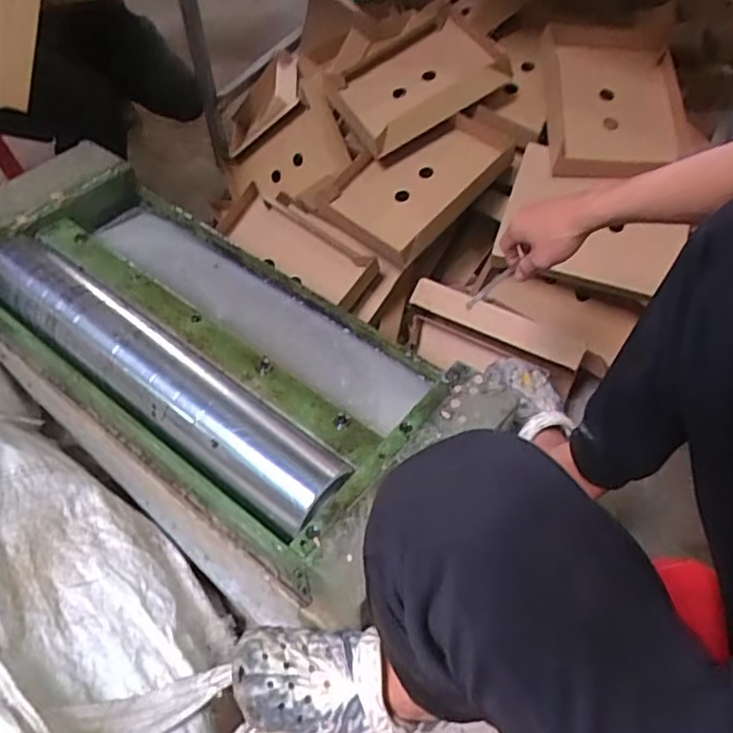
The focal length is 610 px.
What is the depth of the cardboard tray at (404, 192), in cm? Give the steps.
Opposite edges: (356, 240), (480, 121)
Physical span ≈ 33.4 cm
Span in pixels = √((480 − 356)² + (240 − 121)²) = 172 px
Distance from the camera = focal length × physical span ÷ span in pixels = 610 × 33.4 ÷ 172 = 118.5 cm
